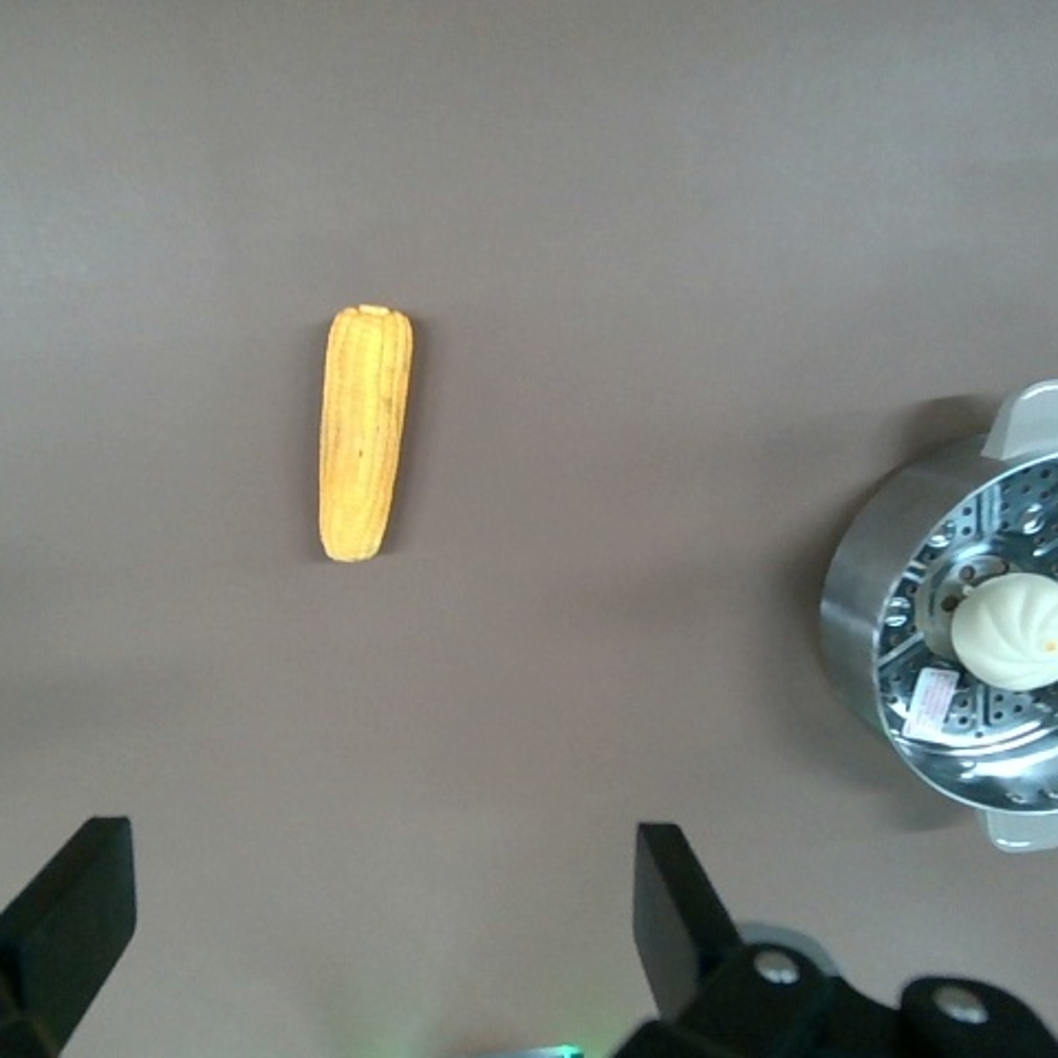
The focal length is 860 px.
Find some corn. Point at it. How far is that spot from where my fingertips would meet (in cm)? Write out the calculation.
Where the fingertips would meet: at (392, 843), depth ≈ 16.4 cm
Corn: at (371, 340), depth ≈ 49.1 cm
Forward = object depth - fingertip depth = 49.1 - 16.4 = 32.7 cm
Right of the fingertips ≈ -3.4 cm
Down from the fingertips ≈ -17.0 cm
Distance = √(forward² + right² + down²) = √(32.7² + (-3.4)² + (-17.0)²) = 37.0 cm
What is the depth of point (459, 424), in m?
0.550
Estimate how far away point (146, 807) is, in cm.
61.6
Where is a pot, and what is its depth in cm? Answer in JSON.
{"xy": [1043, 497], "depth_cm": 55.9}
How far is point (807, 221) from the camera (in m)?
0.523
